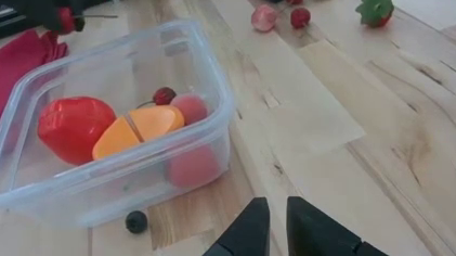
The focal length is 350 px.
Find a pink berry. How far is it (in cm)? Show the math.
Location: (265, 16)
Edges: (258, 30), (269, 7)
Size in the image = √((269 - 258)² + (30 - 7)²) = 25 px
Actual size ≈ 3.0 cm
Distance from the camera = focal length · actual size / size in the image = 350 · 3.0 / 25 = 42.0 cm
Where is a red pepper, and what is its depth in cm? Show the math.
Location: (75, 119)
Edges: (56, 153), (88, 98)
Size in the image = √((88 - 56)² + (153 - 98)²) = 64 px
Actual size ≈ 5.2 cm
Distance from the camera = focal length · actual size / size in the image = 350 · 5.2 / 64 = 28.4 cm
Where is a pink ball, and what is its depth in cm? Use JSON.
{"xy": [189, 102], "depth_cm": 30.4}
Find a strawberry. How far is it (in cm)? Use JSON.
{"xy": [301, 13], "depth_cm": 40.1}
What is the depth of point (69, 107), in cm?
28.2
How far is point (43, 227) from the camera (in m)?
0.28
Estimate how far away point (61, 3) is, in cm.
27.6
